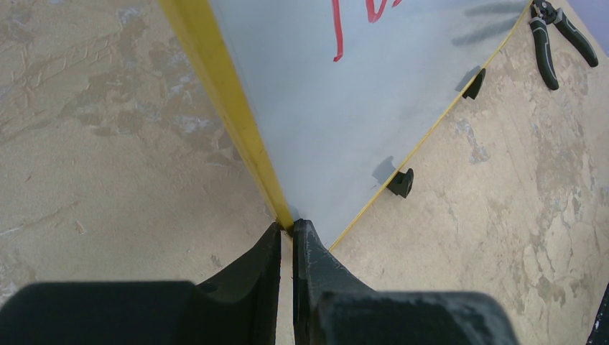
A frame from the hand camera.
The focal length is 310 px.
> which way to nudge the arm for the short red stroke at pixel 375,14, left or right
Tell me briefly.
Confirmed: right.
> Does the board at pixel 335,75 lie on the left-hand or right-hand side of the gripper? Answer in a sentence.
It's right for the board.
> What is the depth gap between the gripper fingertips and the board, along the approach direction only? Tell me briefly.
About 0.6 centimeters.
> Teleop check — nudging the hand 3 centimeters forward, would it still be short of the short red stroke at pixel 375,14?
No
